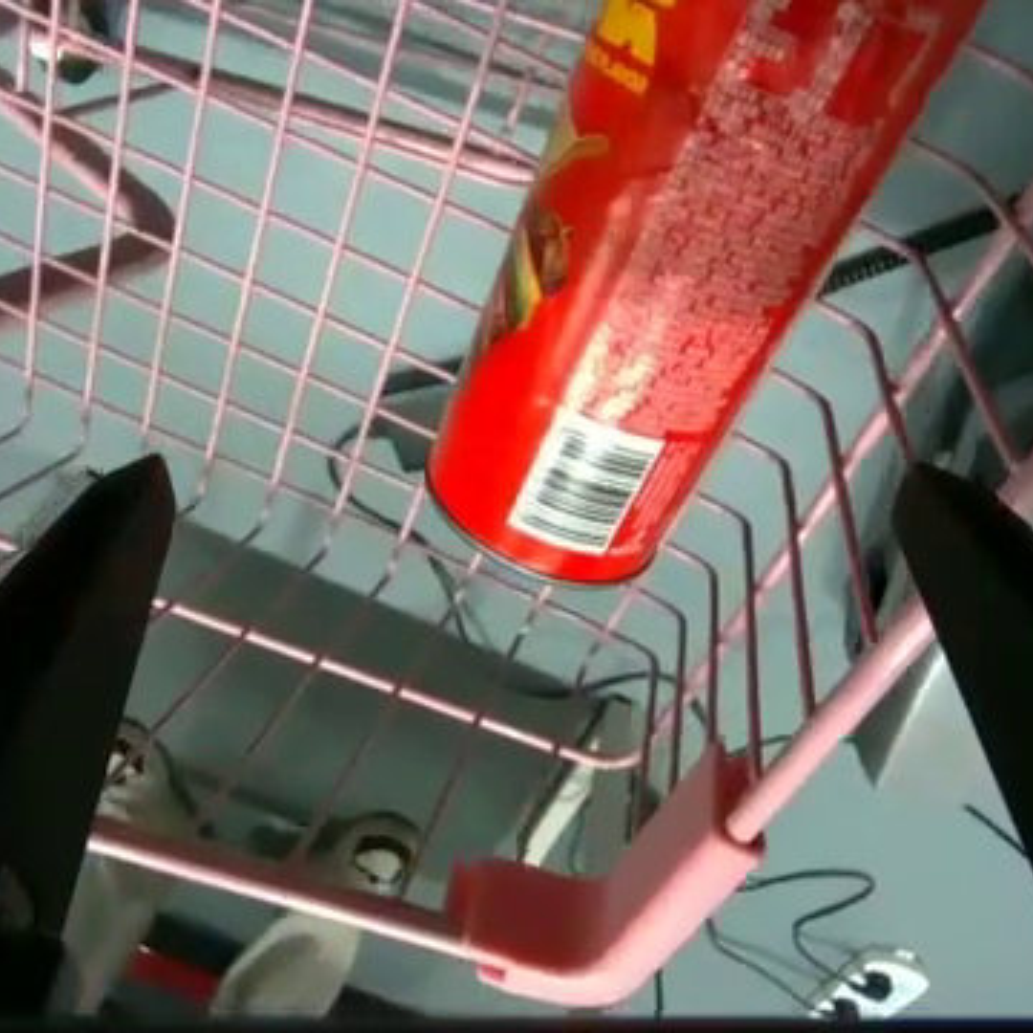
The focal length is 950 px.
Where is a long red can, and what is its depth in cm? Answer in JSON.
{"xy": [741, 110], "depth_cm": 17.8}
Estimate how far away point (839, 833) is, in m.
1.252
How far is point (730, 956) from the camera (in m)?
1.387
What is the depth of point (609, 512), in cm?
22.8
